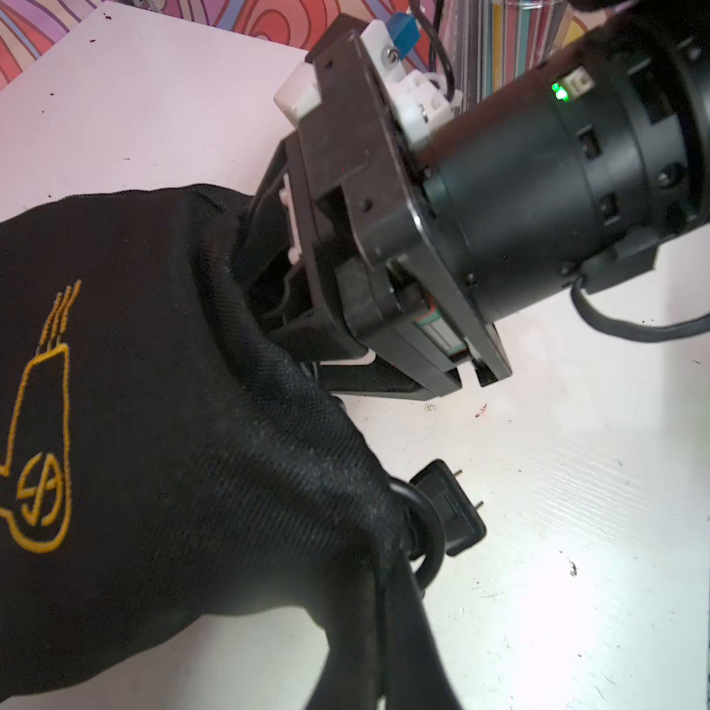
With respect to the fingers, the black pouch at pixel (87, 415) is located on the left.
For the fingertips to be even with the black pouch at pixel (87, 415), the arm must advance 3 cm.
